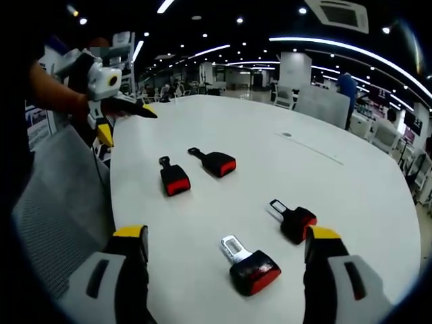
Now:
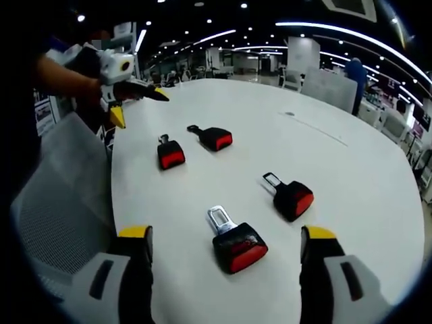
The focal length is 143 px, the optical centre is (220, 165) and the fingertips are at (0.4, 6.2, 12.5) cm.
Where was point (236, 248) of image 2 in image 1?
[255, 275]
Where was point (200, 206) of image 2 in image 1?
[212, 236]
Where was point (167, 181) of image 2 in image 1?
[174, 210]
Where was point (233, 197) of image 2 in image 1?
[243, 225]
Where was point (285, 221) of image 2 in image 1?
[293, 245]
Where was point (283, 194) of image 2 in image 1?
[289, 220]
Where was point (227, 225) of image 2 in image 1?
[242, 253]
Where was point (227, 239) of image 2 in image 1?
[245, 268]
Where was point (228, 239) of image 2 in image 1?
[246, 268]
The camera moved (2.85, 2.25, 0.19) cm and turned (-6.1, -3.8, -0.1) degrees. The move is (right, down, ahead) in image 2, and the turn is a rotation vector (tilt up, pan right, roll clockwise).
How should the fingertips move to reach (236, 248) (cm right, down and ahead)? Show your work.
Same point in image 1: (255, 275)
Lens distortion: too large to triangulate
Depth by eye: about 12.2 cm
Right of the camera: about 1.6 cm
Down from the camera: about 8.1 cm
From the fingertips = (right, down, depth) - fingertips = (1.6, 8.1, 12.2) - (0.4, 6.2, 12.5) = (1.2, 1.9, -0.3) cm
Between the fingers? no
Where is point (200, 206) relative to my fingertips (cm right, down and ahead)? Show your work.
Same point in image 1: (212, 236)
Lens distortion: small
With the camera's turn undone = (212, 236) rotated by (6.1, 3.8, 0.1) degrees = (222, 218)
Shift in x = 222 - 200 = 22 px
Pixels from centre = 222 - 220 = 2 px
Depth = (focal length * move right - pixels from centre * move ahead) / shift = (143 * 2.85 - 2 * 0.19) / 22 = (407.55 - 0.38) / 22 = 407.17 / 22 = 18.5 cm
Right of the camera: about -2.7 cm
Down from the camera: about 5.5 cm
From the fingertips = (right, down, depth) - fingertips = (-2.7, 5.5, 18.5) - (0.4, 6.2, 12.5) = (-3.1, -0.7, 6.0) cm
Between the fingers? no
